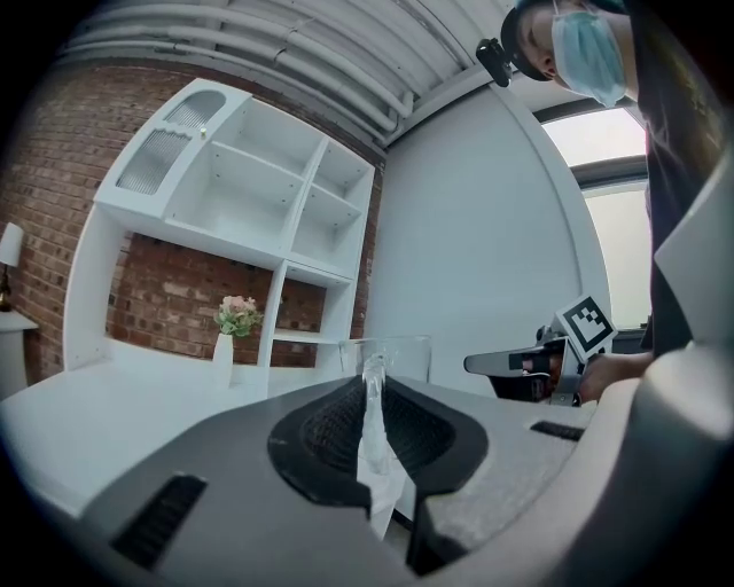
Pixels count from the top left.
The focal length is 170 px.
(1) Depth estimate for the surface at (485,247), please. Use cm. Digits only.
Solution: 65.2
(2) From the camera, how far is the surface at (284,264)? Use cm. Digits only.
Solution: 53.9
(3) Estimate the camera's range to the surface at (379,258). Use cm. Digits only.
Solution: 116.1
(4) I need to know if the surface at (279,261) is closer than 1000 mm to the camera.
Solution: Yes
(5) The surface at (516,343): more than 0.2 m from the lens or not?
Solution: Yes
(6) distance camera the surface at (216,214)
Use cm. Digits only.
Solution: 56.5
